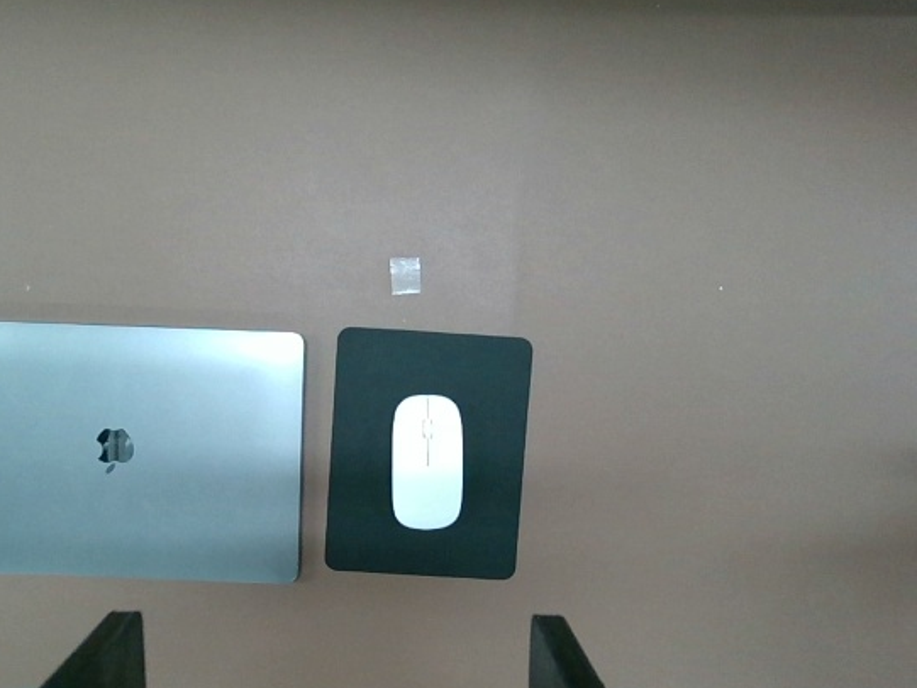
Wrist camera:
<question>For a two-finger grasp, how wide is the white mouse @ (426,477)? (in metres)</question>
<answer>0.057 metres</answer>
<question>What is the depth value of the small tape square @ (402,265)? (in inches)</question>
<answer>21.3 inches</answer>
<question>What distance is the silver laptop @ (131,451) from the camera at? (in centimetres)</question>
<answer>53.5 centimetres</answer>
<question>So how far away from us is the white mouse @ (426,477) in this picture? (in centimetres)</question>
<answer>54.5 centimetres</answer>
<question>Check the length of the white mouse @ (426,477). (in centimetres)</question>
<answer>11.2 centimetres</answer>
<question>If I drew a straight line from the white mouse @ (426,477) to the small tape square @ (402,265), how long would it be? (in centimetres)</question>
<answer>17.6 centimetres</answer>
